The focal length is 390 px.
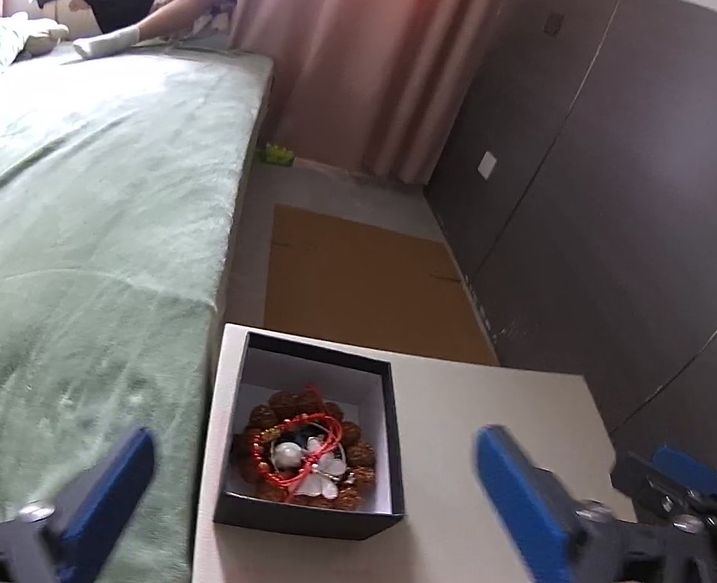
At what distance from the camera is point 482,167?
1370mm

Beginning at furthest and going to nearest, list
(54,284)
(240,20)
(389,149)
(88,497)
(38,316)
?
(389,149) > (240,20) > (54,284) > (38,316) > (88,497)

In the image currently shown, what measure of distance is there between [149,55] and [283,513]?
4.376ft

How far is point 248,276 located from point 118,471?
983 millimetres

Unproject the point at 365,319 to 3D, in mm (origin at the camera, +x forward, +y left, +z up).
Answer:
(1061, -20, -76)

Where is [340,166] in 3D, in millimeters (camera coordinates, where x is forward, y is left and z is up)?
(1650, 70, 543)

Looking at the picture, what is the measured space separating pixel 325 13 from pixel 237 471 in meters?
1.514

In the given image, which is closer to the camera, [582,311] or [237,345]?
[237,345]

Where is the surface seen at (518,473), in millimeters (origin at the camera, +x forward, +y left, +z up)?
(83, -40, -43)

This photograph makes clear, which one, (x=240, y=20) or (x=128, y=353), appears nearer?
(x=128, y=353)

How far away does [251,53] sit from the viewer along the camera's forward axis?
4.162 ft

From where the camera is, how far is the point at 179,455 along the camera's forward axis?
0.227m

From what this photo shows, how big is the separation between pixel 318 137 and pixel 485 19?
89.1cm

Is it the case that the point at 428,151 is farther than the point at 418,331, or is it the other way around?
the point at 428,151

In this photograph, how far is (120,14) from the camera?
1.078 meters

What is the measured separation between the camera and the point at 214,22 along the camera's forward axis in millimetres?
1208

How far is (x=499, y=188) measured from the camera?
4.136 feet

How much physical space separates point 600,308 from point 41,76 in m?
1.544

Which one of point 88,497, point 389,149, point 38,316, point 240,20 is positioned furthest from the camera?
point 389,149

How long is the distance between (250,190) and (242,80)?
1.553ft

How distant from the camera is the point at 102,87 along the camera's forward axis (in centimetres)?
68.1

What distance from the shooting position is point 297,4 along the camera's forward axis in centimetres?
118.0

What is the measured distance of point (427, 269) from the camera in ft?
4.435
